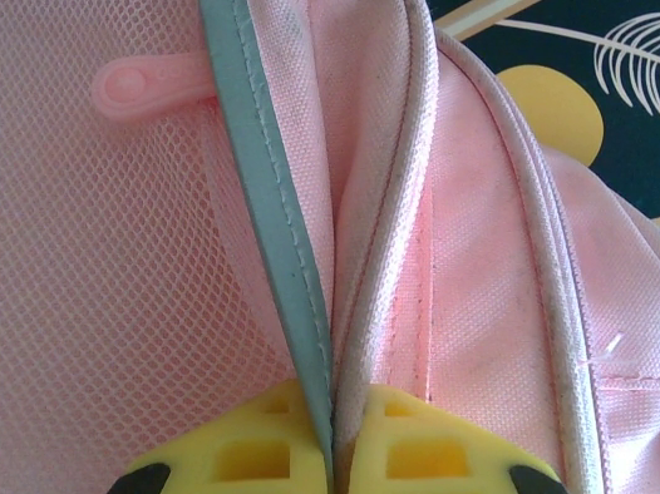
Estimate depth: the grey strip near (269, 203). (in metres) 0.081 m, roughly.
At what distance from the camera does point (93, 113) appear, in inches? It's 4.4 in away.
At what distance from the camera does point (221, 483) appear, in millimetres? It's about 61 mm away.
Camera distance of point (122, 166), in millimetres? About 110 mm.
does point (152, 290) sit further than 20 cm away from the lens no
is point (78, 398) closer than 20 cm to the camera yes
